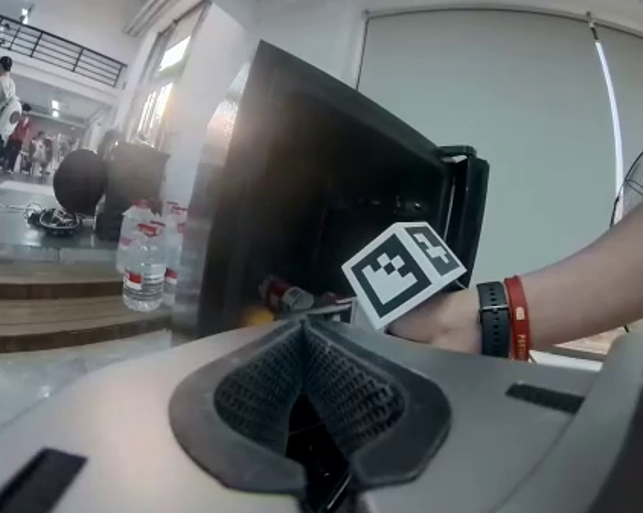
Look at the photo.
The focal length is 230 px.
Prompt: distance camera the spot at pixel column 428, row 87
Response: Around 128.7 cm

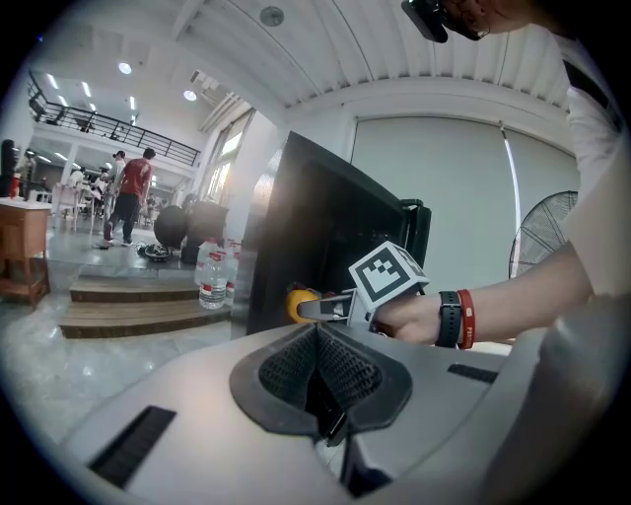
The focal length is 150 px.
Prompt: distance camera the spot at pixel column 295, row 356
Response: Around 8.3 cm

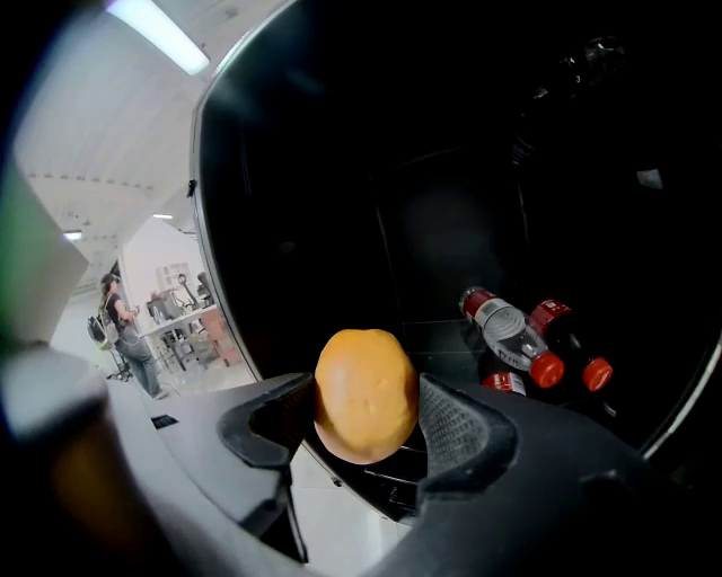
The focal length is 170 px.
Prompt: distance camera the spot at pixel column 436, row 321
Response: Around 36.5 cm

